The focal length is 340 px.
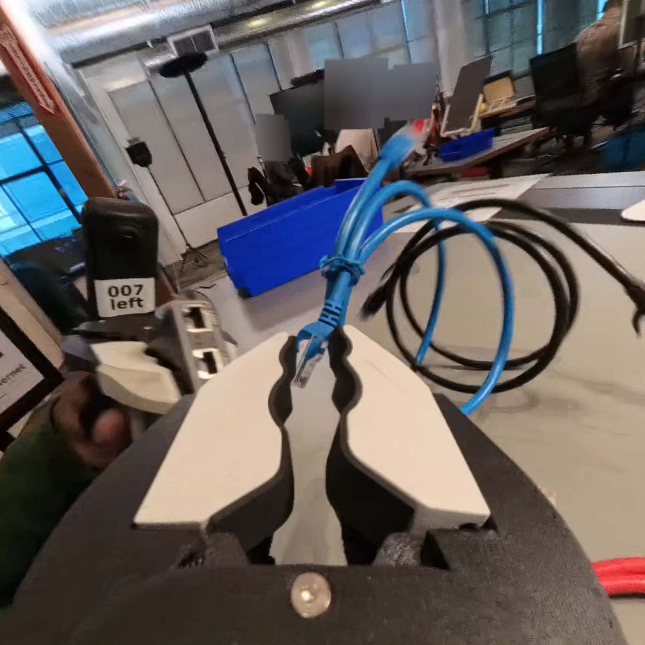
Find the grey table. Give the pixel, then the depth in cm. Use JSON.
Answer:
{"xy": [573, 435], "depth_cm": 19.5}

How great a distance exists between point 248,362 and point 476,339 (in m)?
0.253

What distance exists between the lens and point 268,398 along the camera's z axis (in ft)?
0.297

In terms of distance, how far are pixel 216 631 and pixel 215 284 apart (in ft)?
2.472

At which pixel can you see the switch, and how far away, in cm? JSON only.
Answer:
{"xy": [199, 340], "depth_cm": 16.1}

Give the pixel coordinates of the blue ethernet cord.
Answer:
[352,231]

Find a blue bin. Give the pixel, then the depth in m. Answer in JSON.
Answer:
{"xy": [285, 240], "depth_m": 0.577}

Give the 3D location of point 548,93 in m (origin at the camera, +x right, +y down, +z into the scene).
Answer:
(2.088, -2.080, 3.463)

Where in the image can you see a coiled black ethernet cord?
(485, 302)

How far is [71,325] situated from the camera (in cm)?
412.8

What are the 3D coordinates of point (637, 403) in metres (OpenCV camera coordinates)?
(0.186, 0.050, 0.202)

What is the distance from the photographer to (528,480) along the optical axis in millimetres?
68

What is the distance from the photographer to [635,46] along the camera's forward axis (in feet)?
9.541

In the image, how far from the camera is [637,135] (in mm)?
3124

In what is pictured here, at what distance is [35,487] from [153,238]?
0.248 m

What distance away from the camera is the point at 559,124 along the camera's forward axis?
3.511 meters

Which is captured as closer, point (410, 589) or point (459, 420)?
point (410, 589)

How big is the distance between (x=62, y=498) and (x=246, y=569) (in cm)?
34.9

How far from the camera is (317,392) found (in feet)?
1.002

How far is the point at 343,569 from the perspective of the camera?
0.160 feet
